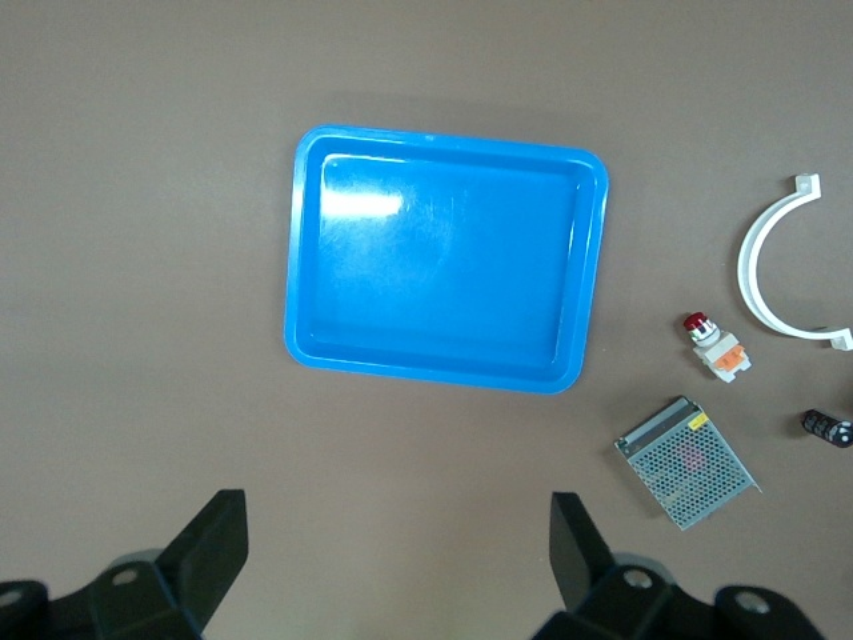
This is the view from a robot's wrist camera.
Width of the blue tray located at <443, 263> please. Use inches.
13.0 inches.

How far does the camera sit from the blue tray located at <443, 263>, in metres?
0.588 metres.

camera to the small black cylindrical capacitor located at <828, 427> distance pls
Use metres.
0.562 metres.

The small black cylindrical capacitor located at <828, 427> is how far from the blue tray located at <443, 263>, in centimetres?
46.0 centimetres.

